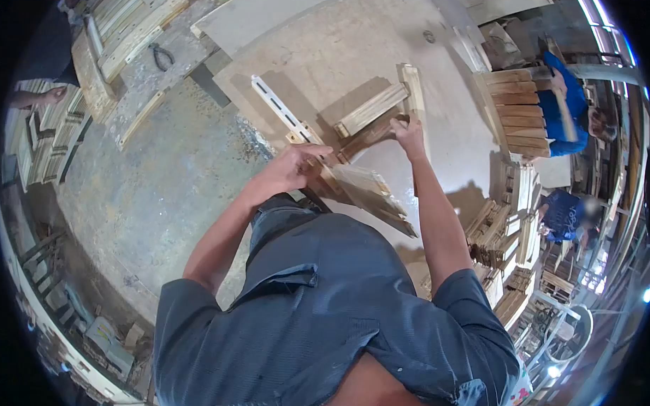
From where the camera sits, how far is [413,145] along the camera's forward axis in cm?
46.6

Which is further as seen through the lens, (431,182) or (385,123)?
(385,123)

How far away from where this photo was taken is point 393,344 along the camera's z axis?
7.18 inches

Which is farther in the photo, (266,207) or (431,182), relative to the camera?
(266,207)

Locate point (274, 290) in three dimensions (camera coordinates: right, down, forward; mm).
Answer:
(-59, 102, 233)

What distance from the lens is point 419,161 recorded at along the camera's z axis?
0.440 m

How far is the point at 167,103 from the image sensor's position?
38.13 inches

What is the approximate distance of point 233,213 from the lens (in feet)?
1.180

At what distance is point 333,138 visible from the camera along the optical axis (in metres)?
0.531

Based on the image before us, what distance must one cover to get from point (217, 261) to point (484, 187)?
38.94 inches

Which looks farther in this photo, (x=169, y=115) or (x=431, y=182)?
(x=169, y=115)

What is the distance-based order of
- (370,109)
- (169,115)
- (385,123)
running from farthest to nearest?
1. (169,115)
2. (385,123)
3. (370,109)

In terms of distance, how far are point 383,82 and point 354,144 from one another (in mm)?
214

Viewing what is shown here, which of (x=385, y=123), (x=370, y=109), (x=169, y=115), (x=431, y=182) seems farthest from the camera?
(x=169, y=115)

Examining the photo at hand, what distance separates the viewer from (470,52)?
59.0 cm

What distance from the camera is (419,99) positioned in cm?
55.4

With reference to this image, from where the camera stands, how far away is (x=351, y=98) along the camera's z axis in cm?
52.4

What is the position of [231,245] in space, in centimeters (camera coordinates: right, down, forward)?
(-17.0, 7.8, 36.5)

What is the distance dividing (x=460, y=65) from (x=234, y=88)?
80.6 cm

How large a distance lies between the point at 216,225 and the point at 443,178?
693 millimetres

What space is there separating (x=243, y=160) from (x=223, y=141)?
0.183m

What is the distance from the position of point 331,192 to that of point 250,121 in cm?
27.4

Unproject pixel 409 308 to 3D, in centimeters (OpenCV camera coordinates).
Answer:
(10.4, 13.1, 23.2)
